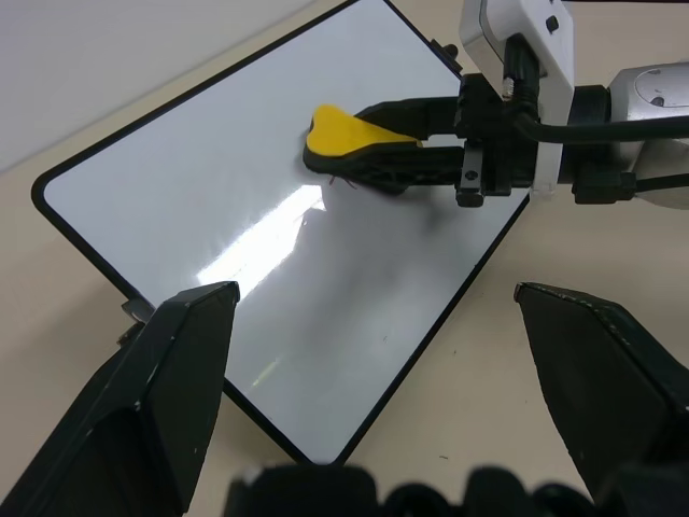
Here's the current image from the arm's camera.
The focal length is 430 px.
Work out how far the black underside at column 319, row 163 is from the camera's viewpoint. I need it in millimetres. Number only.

236

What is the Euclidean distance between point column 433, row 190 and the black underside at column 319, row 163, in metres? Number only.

0.080

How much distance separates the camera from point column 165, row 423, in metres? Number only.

0.063

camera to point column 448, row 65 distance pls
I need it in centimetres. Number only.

31.2

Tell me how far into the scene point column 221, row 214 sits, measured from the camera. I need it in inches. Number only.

8.4

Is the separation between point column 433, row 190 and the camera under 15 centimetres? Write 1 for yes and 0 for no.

0

